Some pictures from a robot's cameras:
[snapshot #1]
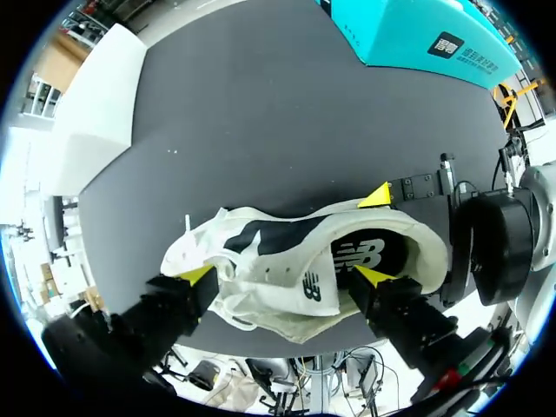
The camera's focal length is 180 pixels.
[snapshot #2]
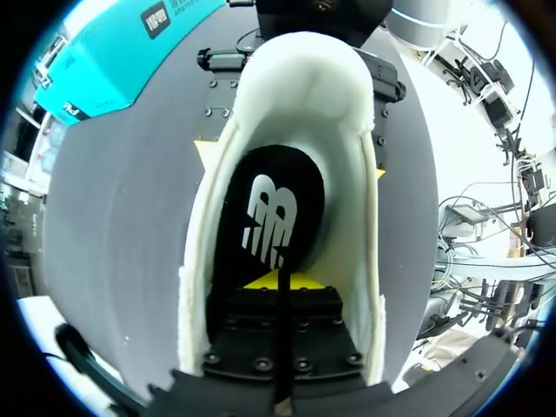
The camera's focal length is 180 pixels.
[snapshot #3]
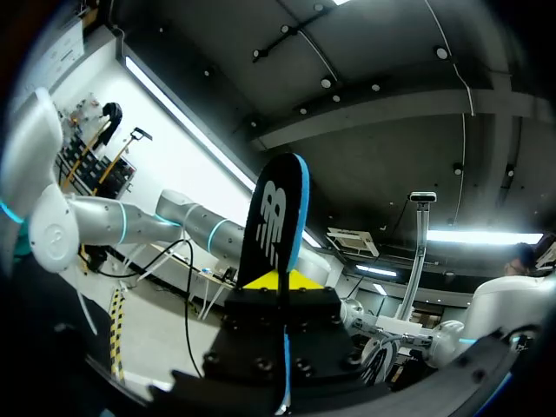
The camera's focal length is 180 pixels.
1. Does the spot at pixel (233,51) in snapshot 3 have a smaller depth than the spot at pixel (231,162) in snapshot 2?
Nope.
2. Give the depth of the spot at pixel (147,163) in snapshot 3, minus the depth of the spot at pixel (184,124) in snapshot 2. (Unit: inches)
84.6
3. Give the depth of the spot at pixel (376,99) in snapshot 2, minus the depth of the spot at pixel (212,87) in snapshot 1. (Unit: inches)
-4.6
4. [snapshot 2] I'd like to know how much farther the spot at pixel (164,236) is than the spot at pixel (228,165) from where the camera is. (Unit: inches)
2.7
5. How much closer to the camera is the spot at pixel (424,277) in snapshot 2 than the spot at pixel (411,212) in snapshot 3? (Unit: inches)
103.9
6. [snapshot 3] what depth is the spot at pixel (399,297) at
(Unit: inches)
173.2
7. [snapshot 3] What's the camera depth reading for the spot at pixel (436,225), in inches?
100.4
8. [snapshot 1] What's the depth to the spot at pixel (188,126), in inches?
8.6
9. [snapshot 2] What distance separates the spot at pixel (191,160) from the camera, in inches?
5.9
